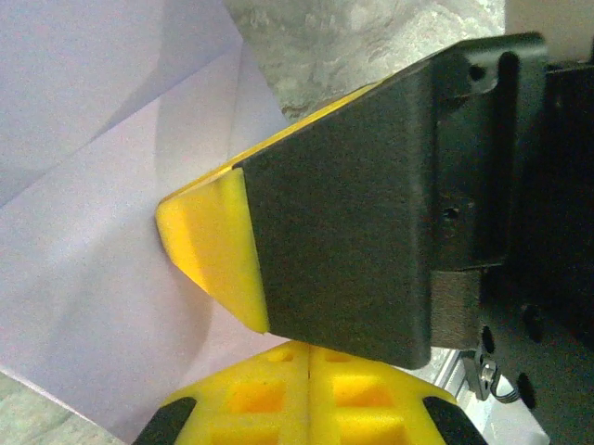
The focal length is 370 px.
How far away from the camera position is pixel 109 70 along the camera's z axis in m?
0.08

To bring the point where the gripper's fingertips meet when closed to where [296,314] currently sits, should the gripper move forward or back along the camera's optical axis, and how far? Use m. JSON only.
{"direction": "back", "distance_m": 0.020}

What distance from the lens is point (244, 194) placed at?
66mm

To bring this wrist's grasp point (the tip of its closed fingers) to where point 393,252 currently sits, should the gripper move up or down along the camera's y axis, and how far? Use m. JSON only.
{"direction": "up", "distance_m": 0.030}

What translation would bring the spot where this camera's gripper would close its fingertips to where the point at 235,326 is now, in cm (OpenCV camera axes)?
(-2.3, -0.1, 2.6)

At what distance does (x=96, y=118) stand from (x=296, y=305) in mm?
62

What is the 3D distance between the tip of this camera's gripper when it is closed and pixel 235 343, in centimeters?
3.6

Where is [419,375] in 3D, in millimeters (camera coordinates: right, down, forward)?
(73, 95, 224)

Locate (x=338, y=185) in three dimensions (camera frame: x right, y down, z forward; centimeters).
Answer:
(0.6, -0.6, 6.3)

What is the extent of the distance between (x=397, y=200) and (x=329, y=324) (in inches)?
1.11

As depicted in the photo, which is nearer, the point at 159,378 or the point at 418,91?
the point at 418,91

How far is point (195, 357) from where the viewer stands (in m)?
0.11

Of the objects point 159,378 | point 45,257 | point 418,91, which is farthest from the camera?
point 159,378

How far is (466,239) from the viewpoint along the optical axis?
0.07 meters

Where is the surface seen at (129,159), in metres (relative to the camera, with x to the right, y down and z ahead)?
(-0.042, -0.016, 0.089)

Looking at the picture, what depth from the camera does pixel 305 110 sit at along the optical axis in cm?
12.8

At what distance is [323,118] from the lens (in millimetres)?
61

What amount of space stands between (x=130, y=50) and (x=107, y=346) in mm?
73

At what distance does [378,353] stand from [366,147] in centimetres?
4.1

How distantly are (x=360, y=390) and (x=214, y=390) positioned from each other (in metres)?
0.03

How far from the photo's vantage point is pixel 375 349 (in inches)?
2.86

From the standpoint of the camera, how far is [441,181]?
0.07m

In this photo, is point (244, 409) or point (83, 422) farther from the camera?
point (83, 422)

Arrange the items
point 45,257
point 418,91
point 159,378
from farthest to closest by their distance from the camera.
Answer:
1. point 159,378
2. point 45,257
3. point 418,91

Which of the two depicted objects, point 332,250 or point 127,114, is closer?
point 332,250

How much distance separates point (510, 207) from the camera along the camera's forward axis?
0.07 m

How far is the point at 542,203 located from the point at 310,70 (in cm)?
9.1
